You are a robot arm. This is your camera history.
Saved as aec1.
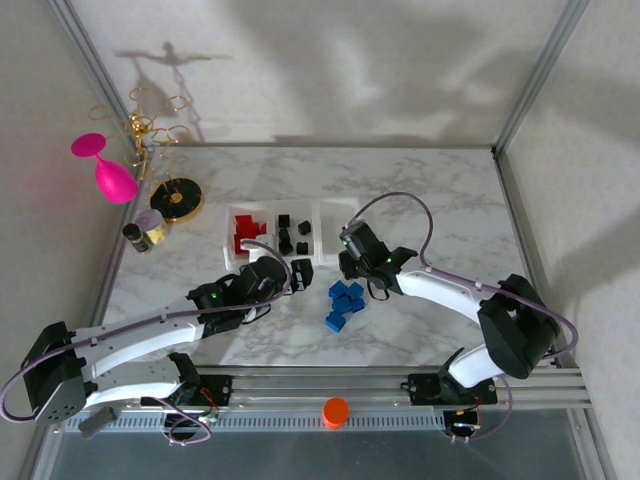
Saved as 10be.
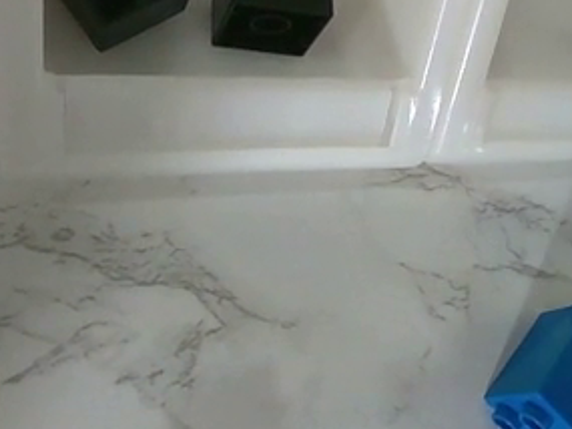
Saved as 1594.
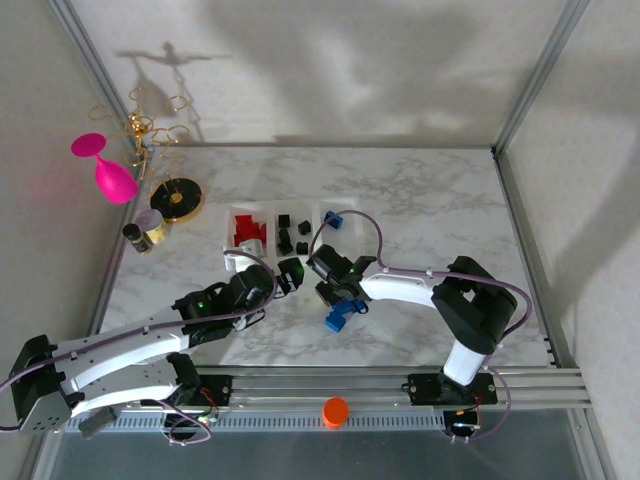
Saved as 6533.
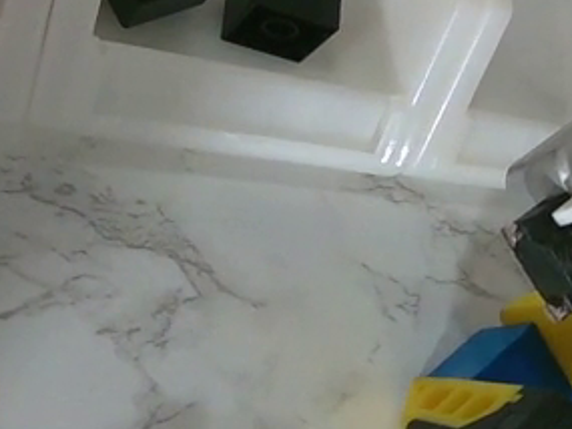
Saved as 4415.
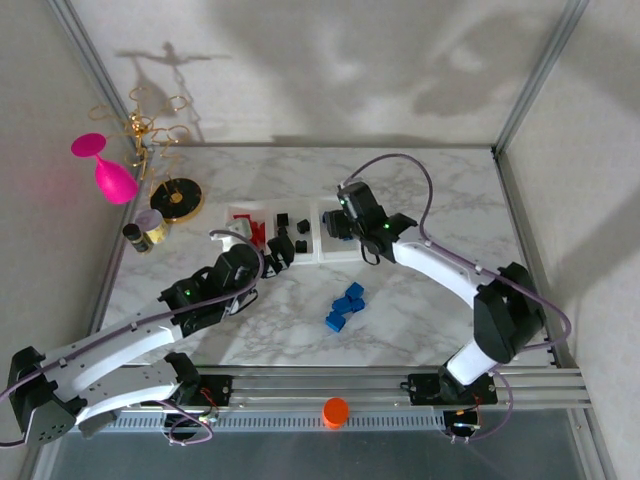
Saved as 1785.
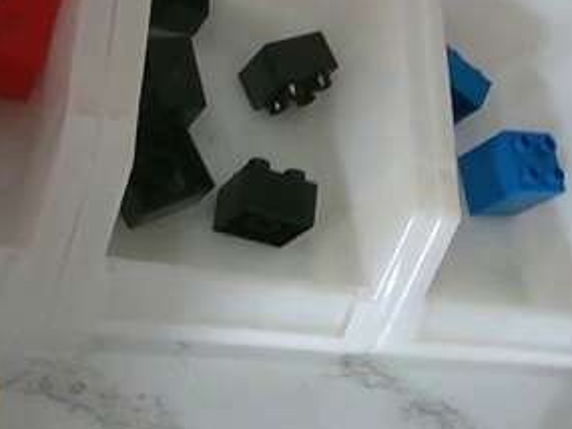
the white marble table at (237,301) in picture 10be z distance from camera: 9.6 inches
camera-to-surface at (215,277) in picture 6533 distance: 10.3 inches
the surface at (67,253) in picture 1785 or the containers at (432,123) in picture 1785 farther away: The containers at (432,123) in picture 1785
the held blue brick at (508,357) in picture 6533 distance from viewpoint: 10.6 inches
